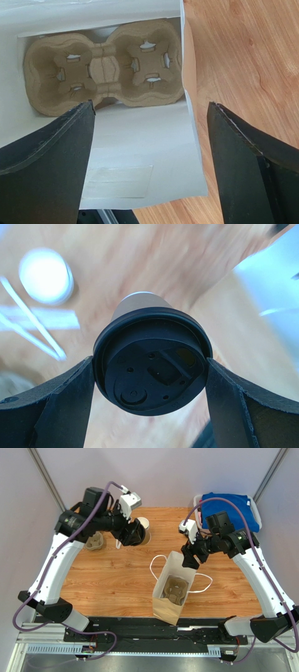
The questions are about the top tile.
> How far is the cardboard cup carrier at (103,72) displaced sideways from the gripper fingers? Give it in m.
left 0.063m
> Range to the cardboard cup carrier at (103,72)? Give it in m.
~0.389m
